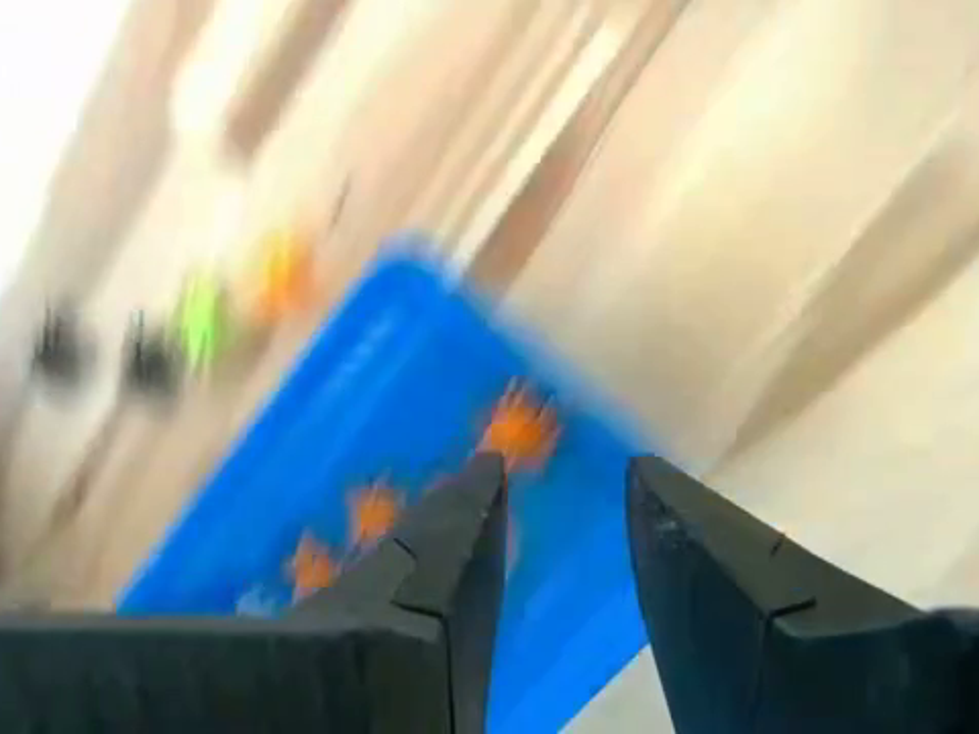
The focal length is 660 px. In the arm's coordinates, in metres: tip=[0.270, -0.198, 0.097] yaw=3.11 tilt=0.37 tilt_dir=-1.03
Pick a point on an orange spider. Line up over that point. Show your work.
Orange spider: pixel (523, 429)
Going straight down, the gripper lands at: (611, 422)
Gap right in the picture ≈ -0.028 m
Gap up in the picture ≈ -0.003 m
Picture right, in the arm's axes = (cos(yaw), sin(yaw)) = (cos(3.11), sin(3.11)) = (-1.000, 0.032)
Picture up, in the arm's axes = (-sin(yaw), cos(yaw)) = (-0.032, -1.000)
Move = gap right × picture right + gap up × picture up = -0.028 × (-1.000, 0.032) + (-0.003) × (-0.032, -1.000) = (0.028, 0.002) m
Target = tip + move = (0.270, -0.198) + (0.028, 0.002) = (0.298, -0.196) m
Distance to move = √(0.028² + 0.002²) = 0.028 m
Lined up to begin with (within 0.02 m)? 0.028 ≥ 0.02, so no
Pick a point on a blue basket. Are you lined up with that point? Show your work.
Blue basket: pixel (378, 408)
Going straight down, the gripper lands at: (611, 422)
Gap right in the picture ≈ -0.077 m
Gap up in the picture ≈ 0.003 m
Picture right, in the arm's axes = (cos(yaw), sin(yaw)) = (cos(3.11), sin(3.11)) = (-1.000, 0.032)
Picture up, in the arm's axes = (-sin(yaw), cos(yaw)) = (-0.032, -1.000)
Move = gap right × picture right + gap up × picture up = -0.077 × (-1.000, 0.032) + 0.003 × (-0.032, -1.000) = (0.077, -0.005) m
Target = tip + move = (0.270, -0.198) + (0.077, -0.005) = (0.347, -0.203) m
Distance to move = √(0.077² + (-0.005)²) = 0.077 m
Lined up (within 0.02 m)? 0.077 ≥ 0.02, so no
